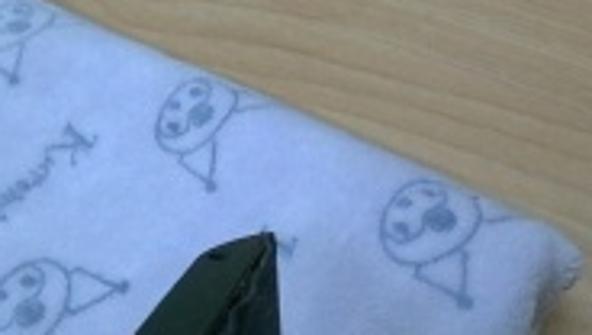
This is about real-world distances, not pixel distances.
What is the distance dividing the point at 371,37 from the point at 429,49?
0.67 inches

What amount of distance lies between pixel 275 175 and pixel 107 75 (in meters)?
0.052

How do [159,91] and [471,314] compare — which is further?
[159,91]

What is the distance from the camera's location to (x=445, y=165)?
16.4cm

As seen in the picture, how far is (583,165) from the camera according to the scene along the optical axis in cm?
15.5

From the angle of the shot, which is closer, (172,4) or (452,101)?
(452,101)

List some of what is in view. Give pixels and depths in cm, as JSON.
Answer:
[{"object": "cloth", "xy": [56, 252], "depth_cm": 14.3}]

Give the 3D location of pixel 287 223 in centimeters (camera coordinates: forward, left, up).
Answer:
(13.3, 0.1, -1.1)

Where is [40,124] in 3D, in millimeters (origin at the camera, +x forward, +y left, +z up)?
(165, 54, 9)

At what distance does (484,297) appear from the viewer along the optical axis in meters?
0.110

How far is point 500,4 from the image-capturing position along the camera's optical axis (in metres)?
0.193

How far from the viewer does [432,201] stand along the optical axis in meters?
0.126

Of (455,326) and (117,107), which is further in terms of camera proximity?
(117,107)

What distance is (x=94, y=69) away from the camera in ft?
0.560

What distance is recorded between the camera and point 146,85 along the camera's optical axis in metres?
0.165

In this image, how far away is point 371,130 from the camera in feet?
0.576

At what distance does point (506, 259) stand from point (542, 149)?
0.055m

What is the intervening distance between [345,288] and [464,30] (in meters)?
0.098
